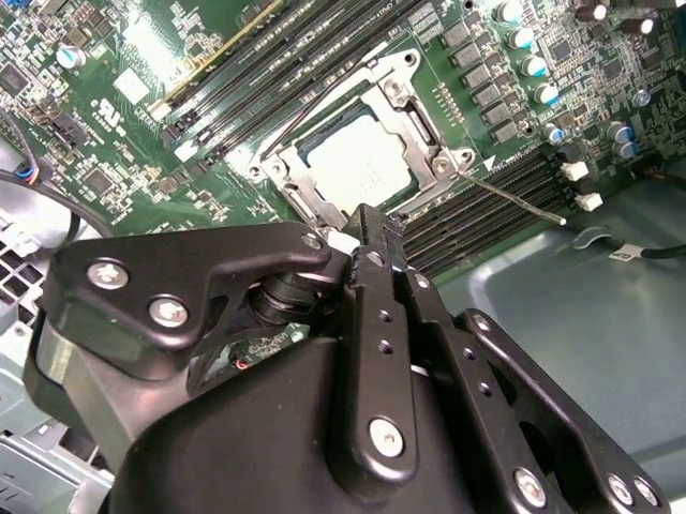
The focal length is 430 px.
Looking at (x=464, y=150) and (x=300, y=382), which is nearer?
(x=300, y=382)

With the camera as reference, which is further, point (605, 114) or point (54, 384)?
point (605, 114)

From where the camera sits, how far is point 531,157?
0.691 ft

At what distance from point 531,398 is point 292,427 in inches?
2.45

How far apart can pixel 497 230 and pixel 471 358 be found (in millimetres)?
156

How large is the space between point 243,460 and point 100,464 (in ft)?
0.787

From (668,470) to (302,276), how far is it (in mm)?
129

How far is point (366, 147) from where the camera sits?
20.7 centimetres

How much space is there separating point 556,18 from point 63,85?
0.231m

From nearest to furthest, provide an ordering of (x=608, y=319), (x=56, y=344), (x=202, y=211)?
(x=56, y=344) < (x=608, y=319) < (x=202, y=211)

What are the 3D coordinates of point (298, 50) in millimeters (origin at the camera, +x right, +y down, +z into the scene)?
(-19, -92, 190)

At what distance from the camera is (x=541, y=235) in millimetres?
238

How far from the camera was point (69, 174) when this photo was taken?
0.226 meters

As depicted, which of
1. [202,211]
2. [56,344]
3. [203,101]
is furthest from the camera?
[202,211]

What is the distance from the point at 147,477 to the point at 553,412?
8.3cm

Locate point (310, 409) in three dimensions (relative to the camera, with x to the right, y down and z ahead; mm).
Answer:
(-5, 26, 70)

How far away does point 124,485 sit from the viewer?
5.1 cm

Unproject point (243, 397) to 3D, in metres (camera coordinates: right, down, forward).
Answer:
(-0.015, 0.022, 0.066)

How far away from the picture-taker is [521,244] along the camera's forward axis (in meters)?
0.242

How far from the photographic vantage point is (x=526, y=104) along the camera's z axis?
20.3cm

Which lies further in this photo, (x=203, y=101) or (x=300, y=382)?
(x=203, y=101)

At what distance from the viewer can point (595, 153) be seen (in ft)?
0.702

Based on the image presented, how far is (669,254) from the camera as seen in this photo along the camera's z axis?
0.585ft
